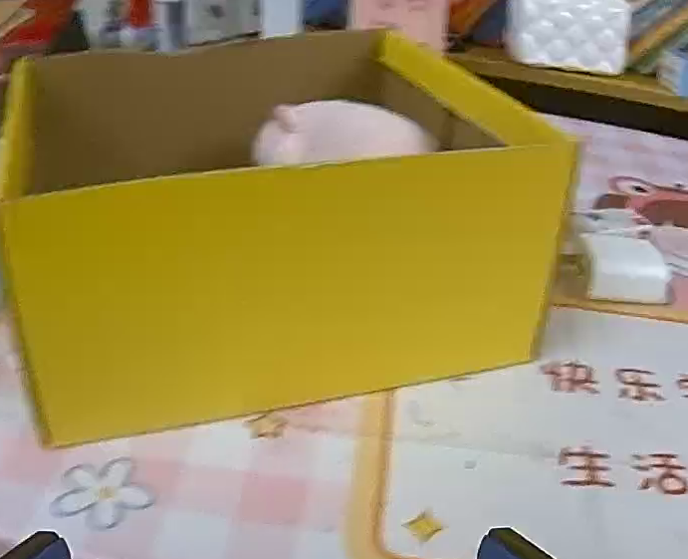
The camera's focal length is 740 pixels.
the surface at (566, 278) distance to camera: 44cm
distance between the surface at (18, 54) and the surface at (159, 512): 56cm
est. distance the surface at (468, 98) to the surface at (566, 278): 13cm
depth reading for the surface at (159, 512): 27cm
